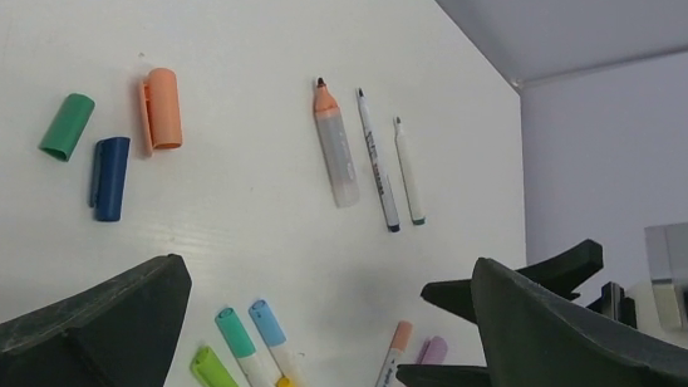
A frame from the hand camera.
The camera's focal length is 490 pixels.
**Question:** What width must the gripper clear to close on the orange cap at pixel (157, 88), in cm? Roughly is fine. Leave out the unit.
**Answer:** 2

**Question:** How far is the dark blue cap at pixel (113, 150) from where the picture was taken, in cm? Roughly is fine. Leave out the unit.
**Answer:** 23

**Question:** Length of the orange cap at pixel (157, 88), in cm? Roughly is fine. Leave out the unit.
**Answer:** 4

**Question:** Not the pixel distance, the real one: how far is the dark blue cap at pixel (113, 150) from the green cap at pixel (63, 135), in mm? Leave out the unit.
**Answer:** 23

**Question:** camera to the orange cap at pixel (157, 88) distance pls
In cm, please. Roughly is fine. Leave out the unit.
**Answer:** 25

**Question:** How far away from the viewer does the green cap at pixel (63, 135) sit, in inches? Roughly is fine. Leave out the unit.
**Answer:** 9

